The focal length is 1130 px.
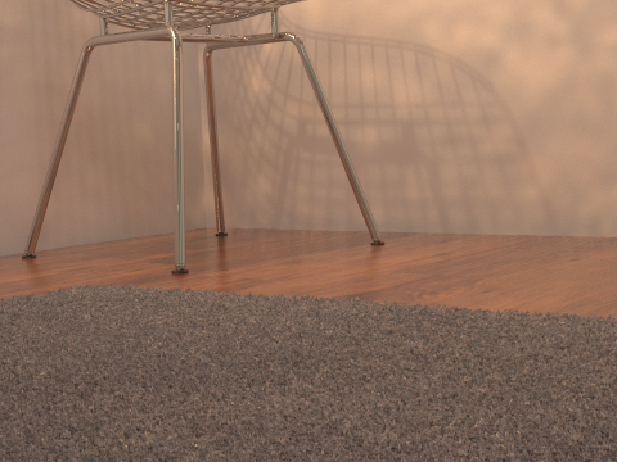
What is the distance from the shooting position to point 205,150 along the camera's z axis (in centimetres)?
257

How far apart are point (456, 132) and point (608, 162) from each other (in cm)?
31

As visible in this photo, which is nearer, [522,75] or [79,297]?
[79,297]

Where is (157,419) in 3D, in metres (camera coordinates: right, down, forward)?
(-0.10, 0.13, 0.76)

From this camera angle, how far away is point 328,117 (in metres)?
2.03

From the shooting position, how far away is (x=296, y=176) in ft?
7.94

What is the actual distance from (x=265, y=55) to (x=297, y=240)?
473mm

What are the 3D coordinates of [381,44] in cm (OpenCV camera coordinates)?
(15, -37, 227)

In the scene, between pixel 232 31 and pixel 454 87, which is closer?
pixel 454 87

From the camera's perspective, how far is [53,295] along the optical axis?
4.52 ft

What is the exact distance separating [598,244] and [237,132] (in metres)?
0.91

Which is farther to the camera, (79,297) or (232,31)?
(232,31)

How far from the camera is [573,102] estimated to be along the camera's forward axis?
80.3 inches

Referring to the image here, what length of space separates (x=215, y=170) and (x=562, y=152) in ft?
2.29

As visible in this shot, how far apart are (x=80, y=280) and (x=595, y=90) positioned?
0.96 m

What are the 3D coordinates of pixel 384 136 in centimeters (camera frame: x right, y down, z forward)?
(15, -19, 228)

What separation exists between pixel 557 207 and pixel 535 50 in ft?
0.95

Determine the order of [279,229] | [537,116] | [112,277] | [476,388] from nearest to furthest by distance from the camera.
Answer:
1. [476,388]
2. [112,277]
3. [537,116]
4. [279,229]

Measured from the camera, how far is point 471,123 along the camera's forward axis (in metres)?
2.17

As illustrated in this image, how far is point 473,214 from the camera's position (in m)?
2.18

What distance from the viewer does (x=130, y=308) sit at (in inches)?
49.2

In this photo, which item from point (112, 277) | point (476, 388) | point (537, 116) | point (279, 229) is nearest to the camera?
point (476, 388)

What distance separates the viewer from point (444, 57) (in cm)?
219
